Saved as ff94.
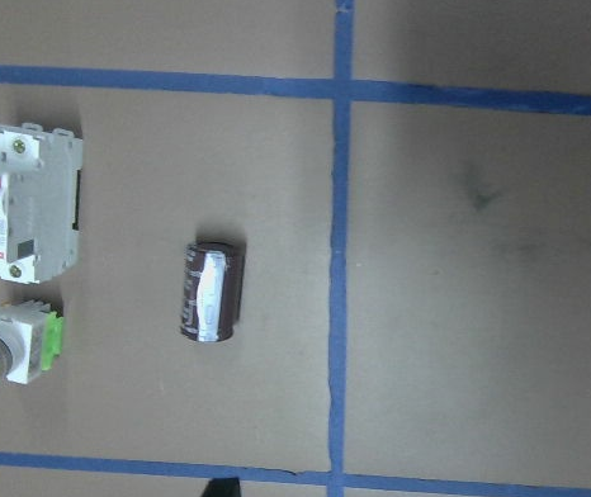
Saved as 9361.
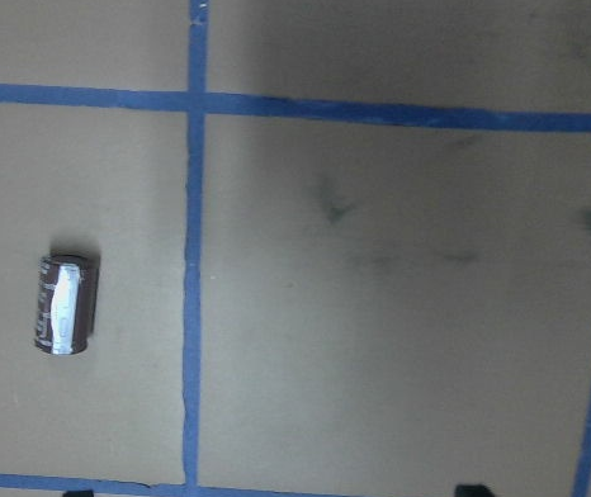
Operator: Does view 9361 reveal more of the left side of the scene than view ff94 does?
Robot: no
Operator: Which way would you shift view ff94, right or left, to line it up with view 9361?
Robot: left
